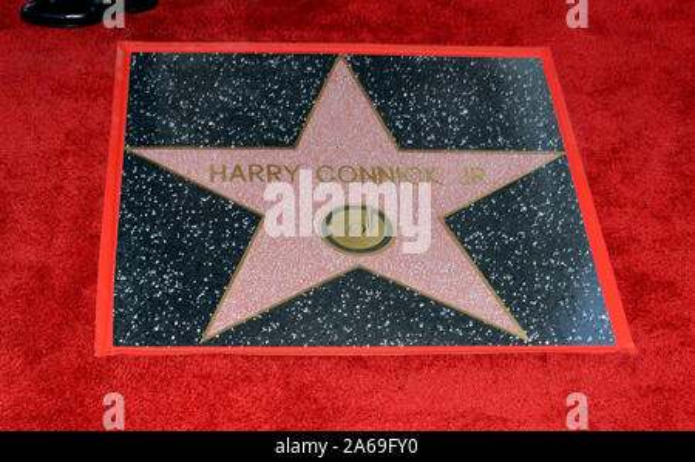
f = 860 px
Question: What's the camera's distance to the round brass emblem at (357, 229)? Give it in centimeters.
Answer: approx. 175.4 cm

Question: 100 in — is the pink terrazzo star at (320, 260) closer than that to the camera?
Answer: yes

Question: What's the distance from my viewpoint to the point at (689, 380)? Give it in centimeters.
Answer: approx. 163.1 cm

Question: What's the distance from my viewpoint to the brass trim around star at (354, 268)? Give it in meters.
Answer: approx. 1.712 m

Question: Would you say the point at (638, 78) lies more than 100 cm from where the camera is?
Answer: yes

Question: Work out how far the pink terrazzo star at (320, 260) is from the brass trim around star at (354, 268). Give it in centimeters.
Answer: approx. 7.0 cm

